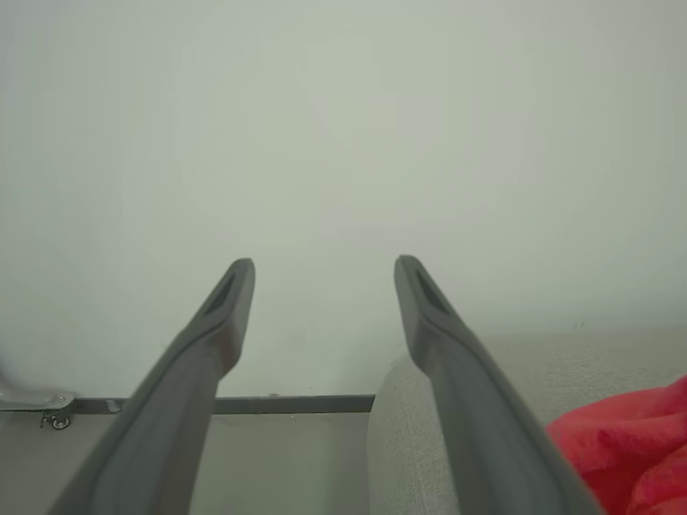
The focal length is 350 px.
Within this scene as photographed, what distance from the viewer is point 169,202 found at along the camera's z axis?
623 millimetres

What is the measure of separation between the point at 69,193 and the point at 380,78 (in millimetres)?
587

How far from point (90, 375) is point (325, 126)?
30.38 inches

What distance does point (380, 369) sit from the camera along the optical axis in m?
0.75

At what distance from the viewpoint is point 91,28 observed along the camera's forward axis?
1.712 ft

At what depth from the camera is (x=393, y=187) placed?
615 mm

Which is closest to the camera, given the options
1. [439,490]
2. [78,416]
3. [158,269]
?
[439,490]

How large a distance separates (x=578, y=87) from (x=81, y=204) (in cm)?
85.1

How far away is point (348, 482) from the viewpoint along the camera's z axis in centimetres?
64.1

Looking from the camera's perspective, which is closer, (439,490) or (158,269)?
(439,490)

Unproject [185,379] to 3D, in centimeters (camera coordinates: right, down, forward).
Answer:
(-3.2, 2.5, 6.8)

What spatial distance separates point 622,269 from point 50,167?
1.05 meters

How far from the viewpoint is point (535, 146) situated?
0.59m

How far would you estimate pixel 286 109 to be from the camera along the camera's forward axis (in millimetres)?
571

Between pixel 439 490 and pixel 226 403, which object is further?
pixel 226 403

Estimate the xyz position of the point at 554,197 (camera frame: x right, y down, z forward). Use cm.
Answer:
(34.4, -9.8, 62.0)

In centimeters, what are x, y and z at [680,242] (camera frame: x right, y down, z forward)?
(57.7, -2.4, 64.5)

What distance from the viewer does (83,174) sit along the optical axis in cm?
60.4

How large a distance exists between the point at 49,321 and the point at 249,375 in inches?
18.25

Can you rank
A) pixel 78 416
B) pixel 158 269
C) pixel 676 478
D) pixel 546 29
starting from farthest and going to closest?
pixel 78 416, pixel 158 269, pixel 546 29, pixel 676 478

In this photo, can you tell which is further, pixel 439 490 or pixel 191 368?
pixel 439 490

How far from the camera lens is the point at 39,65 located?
1.769ft

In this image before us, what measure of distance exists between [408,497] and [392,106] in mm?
518
